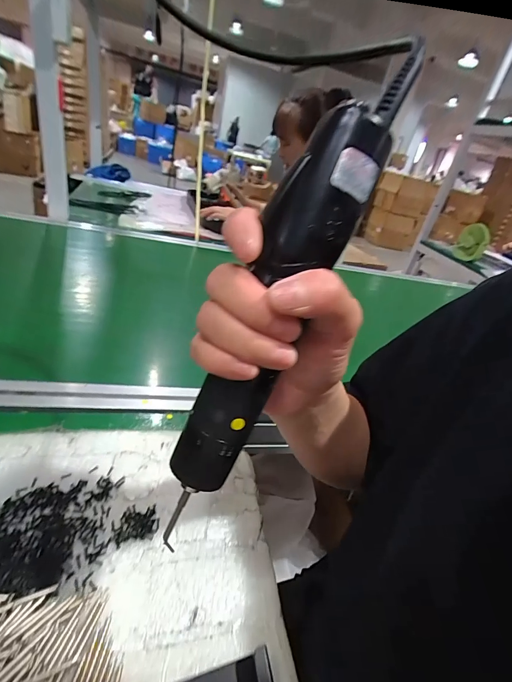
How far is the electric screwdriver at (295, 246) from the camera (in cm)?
16.8
